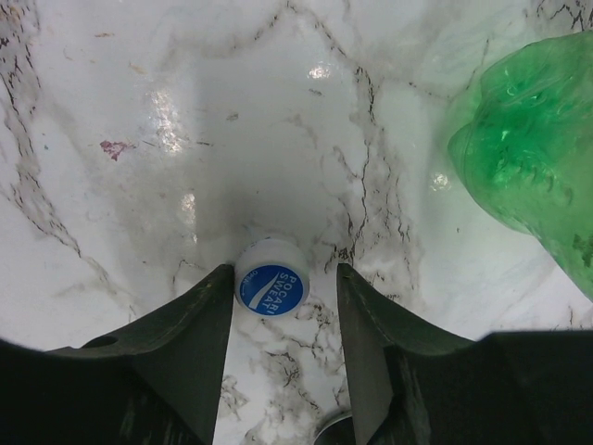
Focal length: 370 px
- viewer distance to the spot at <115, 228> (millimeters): 139
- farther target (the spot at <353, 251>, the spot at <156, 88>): spot at <353, 251>
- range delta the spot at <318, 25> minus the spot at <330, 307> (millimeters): -54
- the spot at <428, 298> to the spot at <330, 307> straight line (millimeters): 46
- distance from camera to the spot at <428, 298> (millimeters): 169
